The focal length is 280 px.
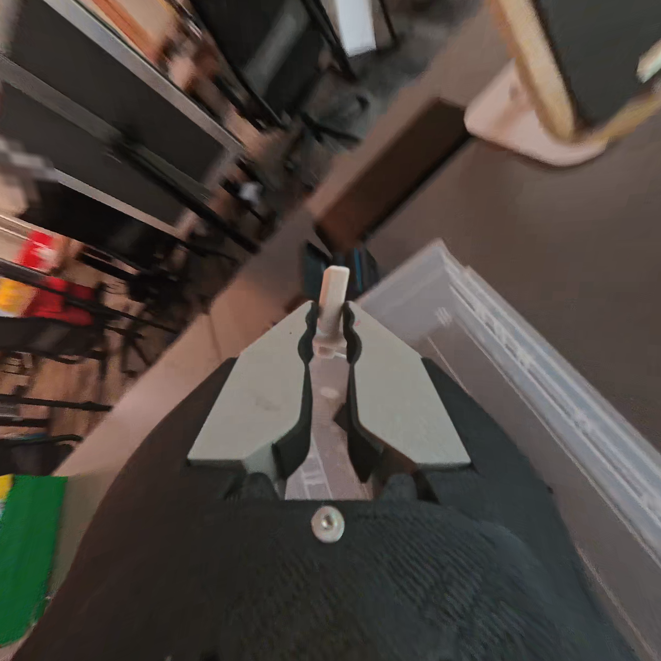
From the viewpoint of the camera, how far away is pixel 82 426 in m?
2.649

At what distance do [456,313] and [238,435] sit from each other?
27.2 centimetres

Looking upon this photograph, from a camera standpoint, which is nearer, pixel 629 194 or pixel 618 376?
pixel 618 376

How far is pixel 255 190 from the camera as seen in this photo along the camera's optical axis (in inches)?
86.18

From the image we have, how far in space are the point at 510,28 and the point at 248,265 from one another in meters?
0.466

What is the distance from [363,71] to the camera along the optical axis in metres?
1.898

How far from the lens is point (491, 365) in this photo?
0.259 metres

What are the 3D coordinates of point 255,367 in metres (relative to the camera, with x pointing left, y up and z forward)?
(0.024, -0.012, 0.091)

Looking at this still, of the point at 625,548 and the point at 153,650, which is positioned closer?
the point at 153,650

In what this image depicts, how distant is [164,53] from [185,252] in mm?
1804

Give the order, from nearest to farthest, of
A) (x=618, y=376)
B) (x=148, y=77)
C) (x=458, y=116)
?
1. (x=618, y=376)
2. (x=458, y=116)
3. (x=148, y=77)

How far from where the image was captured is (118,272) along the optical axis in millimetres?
2295

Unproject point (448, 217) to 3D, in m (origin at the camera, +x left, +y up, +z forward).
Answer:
(-0.142, 0.136, 0.333)

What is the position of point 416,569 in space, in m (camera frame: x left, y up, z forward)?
(-0.014, -0.038, 0.045)

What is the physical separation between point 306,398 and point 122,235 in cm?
208.8

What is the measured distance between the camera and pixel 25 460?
144.6cm

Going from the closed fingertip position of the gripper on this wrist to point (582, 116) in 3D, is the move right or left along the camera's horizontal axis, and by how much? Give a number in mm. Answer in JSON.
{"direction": "right", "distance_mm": 169}

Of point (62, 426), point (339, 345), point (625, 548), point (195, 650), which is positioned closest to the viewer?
point (195, 650)

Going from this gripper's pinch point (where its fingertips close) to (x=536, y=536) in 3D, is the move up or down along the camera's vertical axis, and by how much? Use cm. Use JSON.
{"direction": "down", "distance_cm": 5.3}

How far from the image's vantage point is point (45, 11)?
329 millimetres

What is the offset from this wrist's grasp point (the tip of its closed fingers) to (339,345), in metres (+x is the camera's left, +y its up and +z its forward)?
(-0.005, -0.022, -0.004)

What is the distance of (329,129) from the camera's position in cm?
165.6

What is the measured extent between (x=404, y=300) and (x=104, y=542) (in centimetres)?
23.7

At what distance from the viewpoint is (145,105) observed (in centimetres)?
42.3

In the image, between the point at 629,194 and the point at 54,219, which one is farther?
the point at 54,219

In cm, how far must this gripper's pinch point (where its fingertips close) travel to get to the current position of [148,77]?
50.4

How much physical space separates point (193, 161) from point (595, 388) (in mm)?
642
